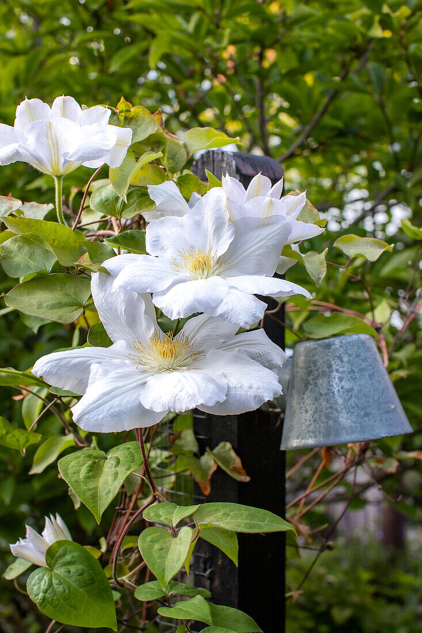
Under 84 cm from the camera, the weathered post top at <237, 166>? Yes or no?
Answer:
Yes
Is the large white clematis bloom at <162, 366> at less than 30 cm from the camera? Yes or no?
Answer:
No
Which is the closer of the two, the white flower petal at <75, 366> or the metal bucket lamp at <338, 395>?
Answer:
The white flower petal
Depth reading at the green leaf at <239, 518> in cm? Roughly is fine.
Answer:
42 cm
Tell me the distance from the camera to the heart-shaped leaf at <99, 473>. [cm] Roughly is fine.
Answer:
45 cm
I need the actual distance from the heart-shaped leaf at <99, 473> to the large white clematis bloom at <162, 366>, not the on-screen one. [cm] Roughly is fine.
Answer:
8 cm
